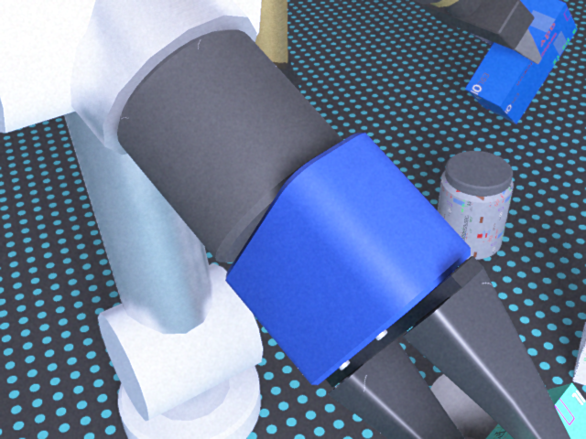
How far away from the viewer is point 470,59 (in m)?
1.365

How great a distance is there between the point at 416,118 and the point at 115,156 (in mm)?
742

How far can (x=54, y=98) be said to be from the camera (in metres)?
0.302

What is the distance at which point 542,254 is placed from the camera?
937mm

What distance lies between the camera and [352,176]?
0.264m

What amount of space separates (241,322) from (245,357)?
1.39 inches

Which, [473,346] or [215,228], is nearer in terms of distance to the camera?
[473,346]

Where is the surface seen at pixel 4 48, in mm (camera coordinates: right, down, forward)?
(-108, -64, 272)

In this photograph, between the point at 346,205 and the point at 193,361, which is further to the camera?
the point at 193,361

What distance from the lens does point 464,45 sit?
1413 millimetres

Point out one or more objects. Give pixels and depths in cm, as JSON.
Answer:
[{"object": "box", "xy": [515, 72], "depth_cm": 104.5}]

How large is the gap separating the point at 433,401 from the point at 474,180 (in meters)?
0.591

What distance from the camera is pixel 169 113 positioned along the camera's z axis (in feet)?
0.922

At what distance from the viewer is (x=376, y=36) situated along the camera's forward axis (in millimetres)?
1455

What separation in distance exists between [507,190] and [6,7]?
713mm

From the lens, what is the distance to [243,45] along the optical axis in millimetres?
296

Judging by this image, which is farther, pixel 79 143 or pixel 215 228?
pixel 79 143

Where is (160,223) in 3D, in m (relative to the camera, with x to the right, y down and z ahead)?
(-0.108, 0.003, 0.593)
